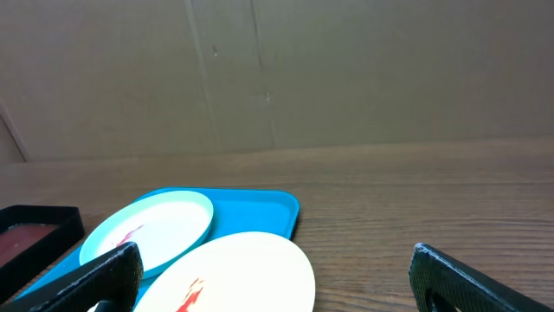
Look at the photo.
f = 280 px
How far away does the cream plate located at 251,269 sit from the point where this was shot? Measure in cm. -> 31.7 cm
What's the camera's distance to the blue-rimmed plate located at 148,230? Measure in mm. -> 433 mm
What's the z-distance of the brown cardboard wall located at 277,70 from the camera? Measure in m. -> 0.586 m
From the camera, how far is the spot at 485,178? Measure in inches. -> 16.5 in
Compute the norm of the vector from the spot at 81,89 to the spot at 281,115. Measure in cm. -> 53.3 cm
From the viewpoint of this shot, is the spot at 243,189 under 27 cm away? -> no
